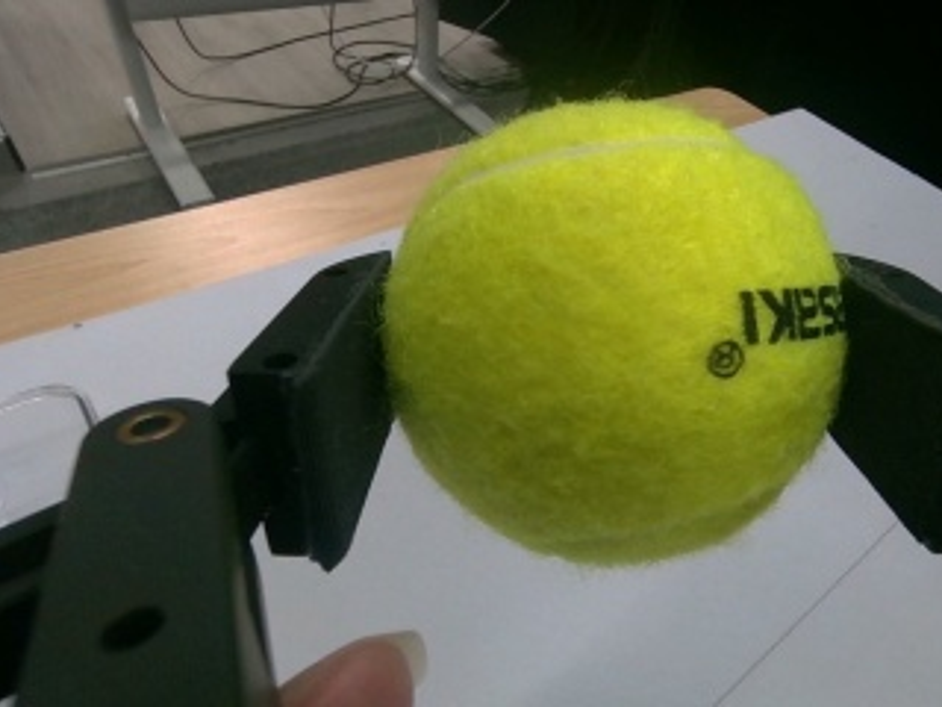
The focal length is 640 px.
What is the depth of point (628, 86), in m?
1.614
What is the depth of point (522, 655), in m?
0.228
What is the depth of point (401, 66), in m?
2.048
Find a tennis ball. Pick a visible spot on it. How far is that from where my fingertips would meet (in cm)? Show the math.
Where the fingertips would meet: at (593, 325), depth ≈ 10.8 cm
Tennis ball: at (613, 340), depth ≈ 7.9 cm
Ahead = object depth - fingertip depth = 7.9 - 10.8 = -2.9 cm
Right of the fingertips ≈ 0.1 cm
Down from the fingertips ≈ 0.3 cm
Total distance = √(ahead² + right² + down²) = √((-2.9)² + 0.1² + 0.3²) = 2.9 cm
